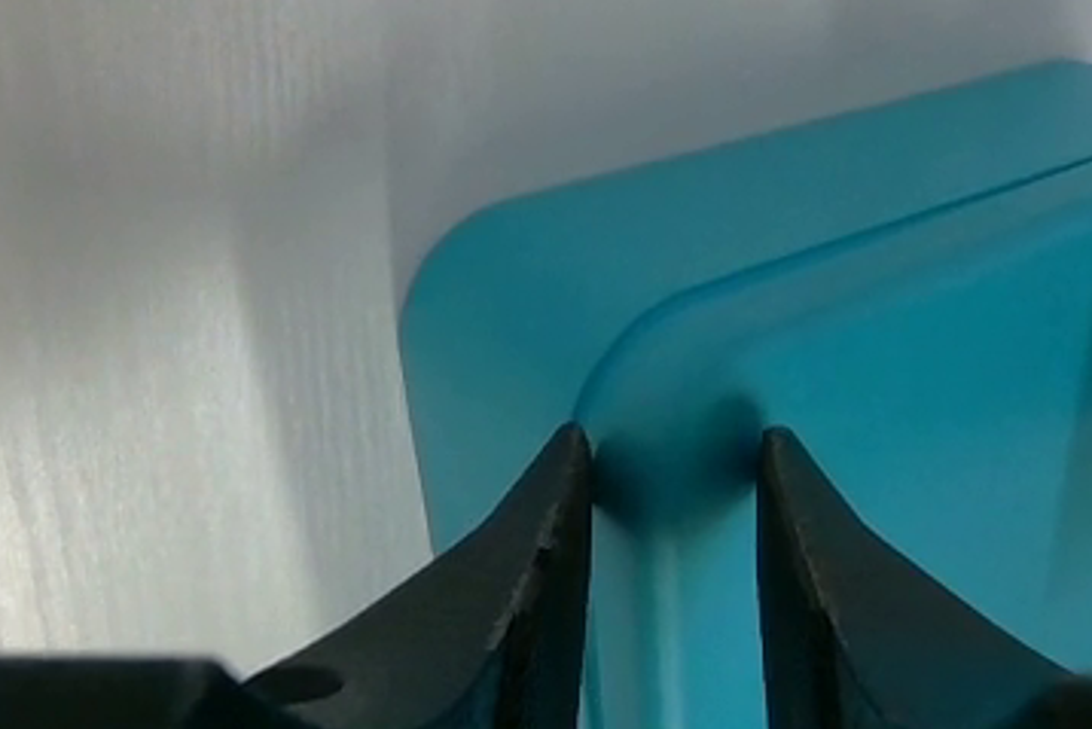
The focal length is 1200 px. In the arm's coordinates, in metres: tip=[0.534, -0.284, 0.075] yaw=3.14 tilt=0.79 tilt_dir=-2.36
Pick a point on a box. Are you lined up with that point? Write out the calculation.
Box: at (995, 309)
Where the gripper would land if it went straight down: (665, 461)
Error right in the image: about 0.054 m
Error up in the image: about 0.010 m
Image right, in the arm's axes = (cos(yaw), sin(yaw)) = (cos(3.14), sin(3.14)) = (-1.000, 0.002)
Image up, in the arm's axes = (-sin(yaw), cos(yaw)) = (-0.002, -1.000)
Move = error right * image right + error up * image up = 0.054 * (-1.000, 0.002) + 0.010 * (-0.002, -1.000) = (-0.054, -0.010) m
Target = tip + move = (0.534, -0.284) + (-0.054, -0.010) = (0.480, -0.294) m
Distance to move = sqrt((-0.054)^2 + (-0.010)^2) = 0.055 m
Lined up (within 0.02 m)? 0.055 >= 0.02, so no
